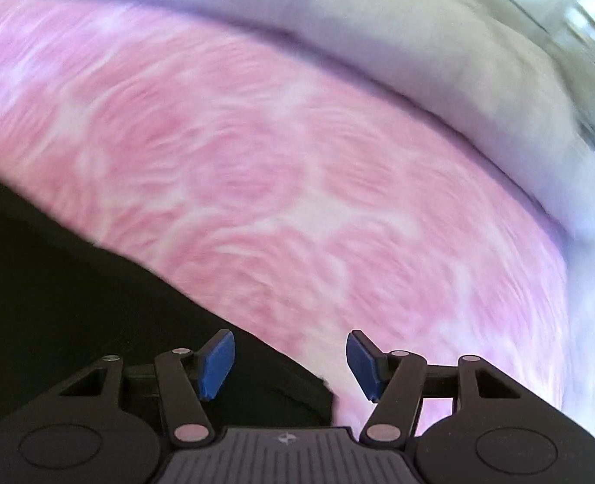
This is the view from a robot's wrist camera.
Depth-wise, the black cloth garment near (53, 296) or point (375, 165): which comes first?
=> Looks like the black cloth garment near (53, 296).
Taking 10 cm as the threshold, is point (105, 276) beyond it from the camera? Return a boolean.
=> True
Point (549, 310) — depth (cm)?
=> 30.9 cm, roughly.
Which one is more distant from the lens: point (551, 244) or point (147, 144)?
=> Point (551, 244) is further away.
